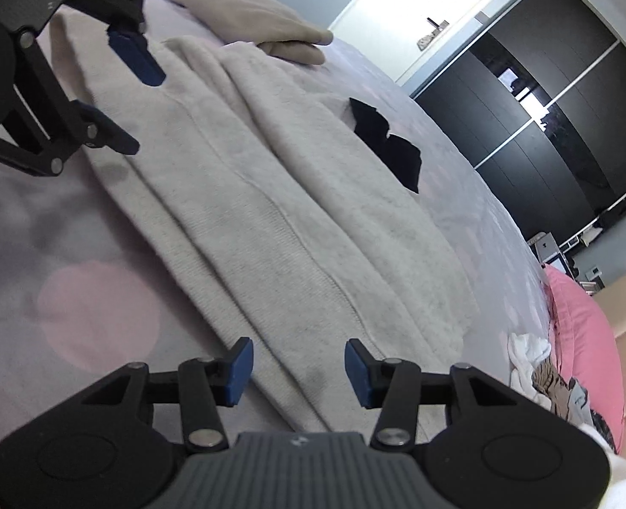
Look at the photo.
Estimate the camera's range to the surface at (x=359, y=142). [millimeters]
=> The camera is 358 millimeters from the surface at (x=359, y=142).
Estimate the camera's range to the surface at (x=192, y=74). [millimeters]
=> The camera is 251 millimeters from the surface at (x=192, y=74).
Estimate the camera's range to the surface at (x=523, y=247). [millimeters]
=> The camera is 1230 millimeters from the surface at (x=523, y=247).
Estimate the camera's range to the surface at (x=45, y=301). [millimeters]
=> The camera is 129 millimeters from the surface at (x=45, y=301).
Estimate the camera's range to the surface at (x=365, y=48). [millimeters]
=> The camera is 2329 millimeters from the surface at (x=365, y=48).
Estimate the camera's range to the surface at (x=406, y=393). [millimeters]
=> The camera is 75 millimeters from the surface at (x=406, y=393).
